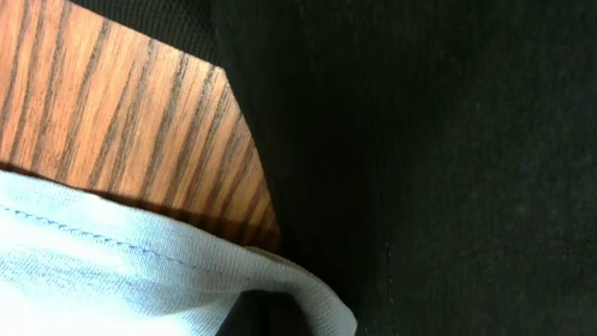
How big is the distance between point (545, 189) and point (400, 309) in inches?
1.69

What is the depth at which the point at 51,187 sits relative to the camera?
0.285ft

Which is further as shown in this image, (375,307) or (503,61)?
(375,307)

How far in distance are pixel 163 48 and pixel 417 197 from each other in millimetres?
62

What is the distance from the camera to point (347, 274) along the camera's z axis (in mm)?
97

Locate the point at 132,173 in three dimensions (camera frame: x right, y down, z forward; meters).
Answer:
(-0.038, 0.001, 0.087)

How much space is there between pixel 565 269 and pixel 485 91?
4.7 centimetres

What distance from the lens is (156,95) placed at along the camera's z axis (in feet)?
0.259

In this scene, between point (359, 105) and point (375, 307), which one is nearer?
point (359, 105)

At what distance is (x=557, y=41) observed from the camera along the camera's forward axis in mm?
73

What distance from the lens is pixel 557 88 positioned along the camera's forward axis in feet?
0.250

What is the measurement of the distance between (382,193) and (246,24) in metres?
0.045

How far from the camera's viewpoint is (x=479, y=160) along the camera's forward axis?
0.272 feet

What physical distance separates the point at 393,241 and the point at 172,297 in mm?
55

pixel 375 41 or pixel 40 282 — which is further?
pixel 40 282

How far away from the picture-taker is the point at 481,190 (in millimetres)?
86

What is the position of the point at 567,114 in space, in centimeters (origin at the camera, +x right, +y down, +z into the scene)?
(5.1, -1.0, 7.8)

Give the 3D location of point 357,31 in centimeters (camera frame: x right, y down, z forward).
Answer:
(1.1, -2.5, 7.2)

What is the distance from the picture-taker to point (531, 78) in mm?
76

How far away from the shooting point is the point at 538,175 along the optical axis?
0.276 ft

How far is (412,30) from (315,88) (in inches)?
0.80
